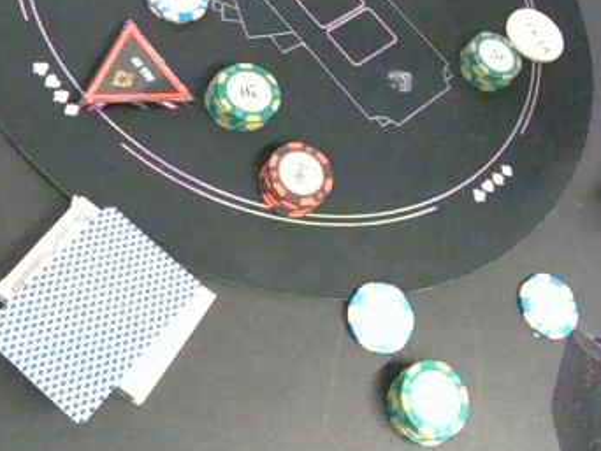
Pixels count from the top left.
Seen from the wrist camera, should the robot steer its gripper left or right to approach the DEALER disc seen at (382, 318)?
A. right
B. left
A
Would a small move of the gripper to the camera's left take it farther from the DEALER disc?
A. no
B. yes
B
